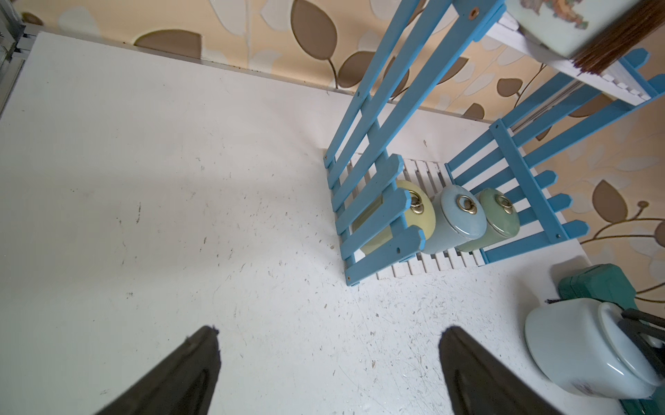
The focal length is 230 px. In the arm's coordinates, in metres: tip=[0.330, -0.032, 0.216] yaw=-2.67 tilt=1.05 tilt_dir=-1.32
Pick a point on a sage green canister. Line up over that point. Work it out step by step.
Sage green canister: at (497, 206)
Where the gripper would land: (264, 347)
Error right in the picture ≈ 0.305 m
Error up in the picture ≈ 0.174 m
Picture right, in the arm's axes = (cos(yaw), sin(yaw)) = (cos(-2.67), sin(-2.67)) = (-0.891, -0.454)
Picture up, in the arm's axes = (-sin(yaw), cos(yaw)) = (0.454, -0.891)
Move = error right · picture right + error up · picture up = 0.305 · (-0.891, -0.454) + 0.174 · (0.454, -0.891) = (-0.193, -0.294) m
Goal = tip + move = (0.330, -0.032) + (-0.193, -0.294) = (0.137, -0.326) m
Distance to move = √((-0.193)² + (-0.294)²) = 0.352 m
Lined up already (within 0.02 m)? 0.352 ≥ 0.02, so no
